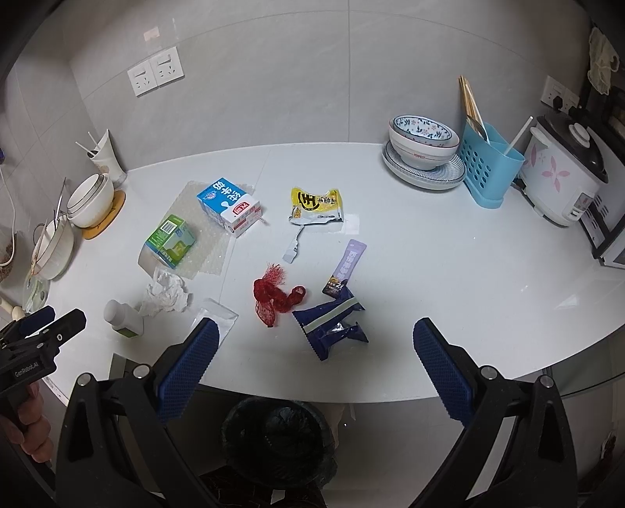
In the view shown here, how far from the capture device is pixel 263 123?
20.14 inches

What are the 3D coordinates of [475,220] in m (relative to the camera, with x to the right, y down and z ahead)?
(0.305, -0.068, 0.396)

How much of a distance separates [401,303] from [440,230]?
0.535 ft

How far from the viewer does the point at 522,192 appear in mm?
448

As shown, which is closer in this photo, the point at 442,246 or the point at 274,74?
the point at 442,246

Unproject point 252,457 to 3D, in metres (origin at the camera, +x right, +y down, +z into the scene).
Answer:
(-0.186, 0.571, 0.482)

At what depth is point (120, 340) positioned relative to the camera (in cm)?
29.0

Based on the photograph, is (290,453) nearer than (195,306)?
No

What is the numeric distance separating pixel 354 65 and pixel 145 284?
1.932 ft

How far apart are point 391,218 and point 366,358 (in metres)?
0.239

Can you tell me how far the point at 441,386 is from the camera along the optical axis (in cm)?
7.5

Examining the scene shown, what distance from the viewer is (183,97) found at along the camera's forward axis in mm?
429

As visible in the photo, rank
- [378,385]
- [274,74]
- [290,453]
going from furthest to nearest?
[290,453]
[274,74]
[378,385]

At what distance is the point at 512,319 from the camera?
28.0 centimetres

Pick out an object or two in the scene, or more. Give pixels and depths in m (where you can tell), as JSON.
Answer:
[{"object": "red net", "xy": [274, 297]}, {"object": "navy wrapper", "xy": [332, 322], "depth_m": 0.277}]

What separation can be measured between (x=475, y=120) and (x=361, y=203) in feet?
0.901

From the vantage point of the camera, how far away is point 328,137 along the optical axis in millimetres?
543

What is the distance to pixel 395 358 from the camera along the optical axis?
0.274 meters
